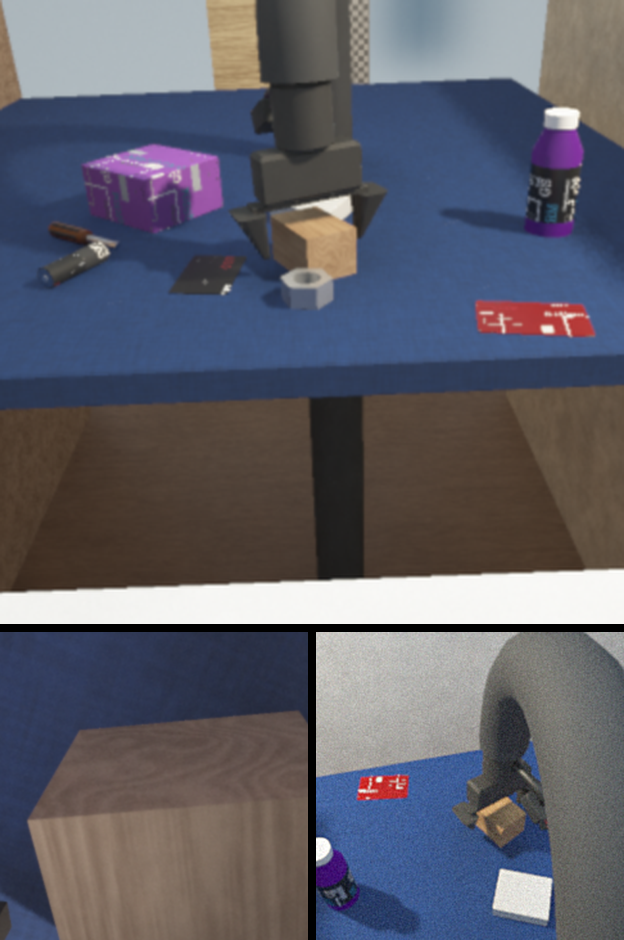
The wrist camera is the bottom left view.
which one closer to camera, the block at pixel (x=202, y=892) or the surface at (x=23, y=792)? block at pixel (x=202, y=892)
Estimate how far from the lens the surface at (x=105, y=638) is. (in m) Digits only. 0.112
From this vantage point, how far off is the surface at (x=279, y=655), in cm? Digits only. 11.1
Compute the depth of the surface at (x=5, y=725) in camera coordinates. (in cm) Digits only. 12.1
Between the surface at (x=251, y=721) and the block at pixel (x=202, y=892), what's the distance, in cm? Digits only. 4.4
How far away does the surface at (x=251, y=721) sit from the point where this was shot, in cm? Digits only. 11.2
